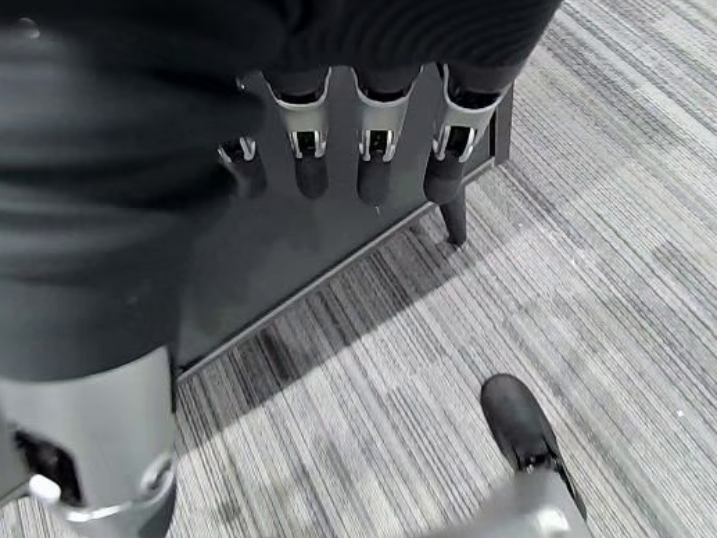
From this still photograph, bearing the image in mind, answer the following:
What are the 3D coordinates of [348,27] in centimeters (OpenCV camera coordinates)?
(-0.2, -3.8, 7.2)

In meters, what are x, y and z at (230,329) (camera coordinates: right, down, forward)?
(-0.132, 0.063, 0.448)

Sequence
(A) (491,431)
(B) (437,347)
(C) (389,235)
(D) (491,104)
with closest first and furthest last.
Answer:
(D) (491,104), (C) (389,235), (A) (491,431), (B) (437,347)

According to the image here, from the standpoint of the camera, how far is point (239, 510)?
0.60 meters

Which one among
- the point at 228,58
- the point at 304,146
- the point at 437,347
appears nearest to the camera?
the point at 228,58

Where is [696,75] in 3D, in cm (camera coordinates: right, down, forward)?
(46.9, -26.7, 64.5)

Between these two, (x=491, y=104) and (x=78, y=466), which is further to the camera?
(x=491, y=104)

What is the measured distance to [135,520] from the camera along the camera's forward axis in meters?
0.07

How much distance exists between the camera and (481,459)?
54.4 centimetres

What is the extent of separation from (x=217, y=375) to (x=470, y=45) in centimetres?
68.7

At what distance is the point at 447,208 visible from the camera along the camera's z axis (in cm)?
55.0

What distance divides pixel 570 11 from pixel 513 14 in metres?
0.81

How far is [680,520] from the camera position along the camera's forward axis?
47.5 centimetres

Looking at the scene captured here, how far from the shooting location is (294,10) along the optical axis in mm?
65

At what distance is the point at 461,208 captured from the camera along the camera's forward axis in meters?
0.56

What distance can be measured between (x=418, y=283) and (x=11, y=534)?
0.80m

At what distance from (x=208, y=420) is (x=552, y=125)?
685 millimetres

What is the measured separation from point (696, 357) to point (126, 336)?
0.64m

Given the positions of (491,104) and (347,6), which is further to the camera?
(491,104)

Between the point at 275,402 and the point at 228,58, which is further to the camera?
the point at 275,402

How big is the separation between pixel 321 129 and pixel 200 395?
633 millimetres

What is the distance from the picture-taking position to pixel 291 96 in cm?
13.8

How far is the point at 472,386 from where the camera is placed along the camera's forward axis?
57.6cm
